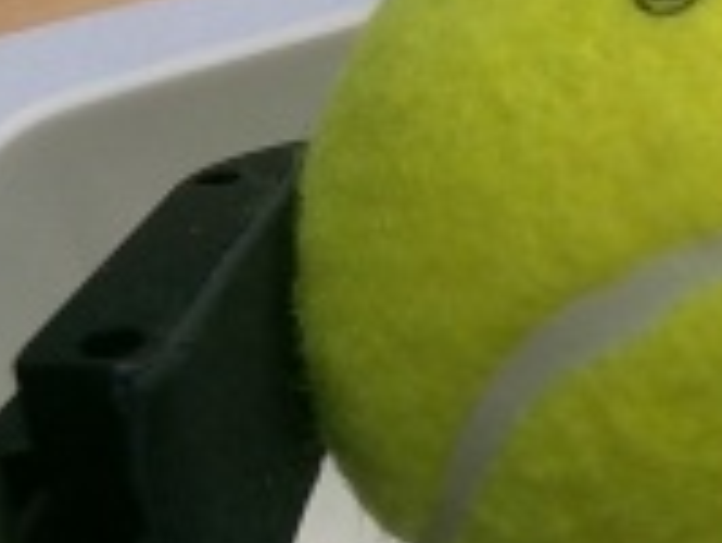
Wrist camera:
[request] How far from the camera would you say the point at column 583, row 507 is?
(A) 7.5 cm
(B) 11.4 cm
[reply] (A) 7.5 cm
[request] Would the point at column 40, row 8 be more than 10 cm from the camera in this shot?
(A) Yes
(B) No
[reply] (A) Yes
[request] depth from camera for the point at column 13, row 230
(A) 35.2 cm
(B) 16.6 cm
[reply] (B) 16.6 cm
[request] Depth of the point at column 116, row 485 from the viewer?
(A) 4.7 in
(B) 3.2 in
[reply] (B) 3.2 in
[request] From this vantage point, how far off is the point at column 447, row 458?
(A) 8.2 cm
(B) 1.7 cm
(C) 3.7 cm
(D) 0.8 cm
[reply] (A) 8.2 cm
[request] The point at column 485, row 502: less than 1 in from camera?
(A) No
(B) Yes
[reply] (A) No
